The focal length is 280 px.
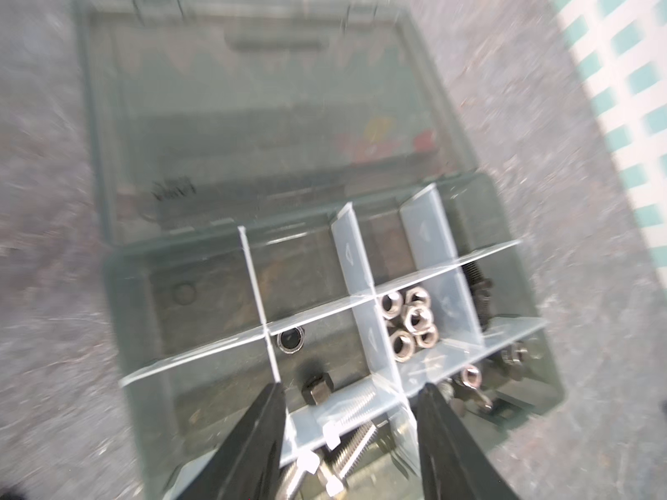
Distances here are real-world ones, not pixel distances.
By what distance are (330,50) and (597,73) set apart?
17.70 inches

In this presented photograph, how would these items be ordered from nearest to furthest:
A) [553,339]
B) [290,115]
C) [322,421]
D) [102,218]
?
[322,421] → [102,218] → [290,115] → [553,339]

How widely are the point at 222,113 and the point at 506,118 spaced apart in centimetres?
32.8

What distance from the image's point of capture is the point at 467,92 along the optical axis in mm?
322

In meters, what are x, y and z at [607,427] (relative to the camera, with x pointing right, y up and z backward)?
(0.303, -0.183, -0.295)

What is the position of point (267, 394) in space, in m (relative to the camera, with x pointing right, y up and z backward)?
(-0.020, -0.042, -0.090)

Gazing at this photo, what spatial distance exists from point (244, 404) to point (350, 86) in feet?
0.92

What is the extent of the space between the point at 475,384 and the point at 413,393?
89mm

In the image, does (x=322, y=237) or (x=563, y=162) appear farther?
(x=563, y=162)

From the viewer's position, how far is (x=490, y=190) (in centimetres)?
24.8

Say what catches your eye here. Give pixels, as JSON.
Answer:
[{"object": "dark grey organizer box", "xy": [116, 282]}]

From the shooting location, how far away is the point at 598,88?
1.361 feet

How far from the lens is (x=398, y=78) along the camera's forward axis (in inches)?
11.65

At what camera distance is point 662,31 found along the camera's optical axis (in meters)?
0.34

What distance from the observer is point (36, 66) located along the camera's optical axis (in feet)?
0.69

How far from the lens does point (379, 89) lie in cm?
28.7

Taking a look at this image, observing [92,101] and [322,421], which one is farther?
[92,101]

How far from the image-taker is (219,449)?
71 millimetres
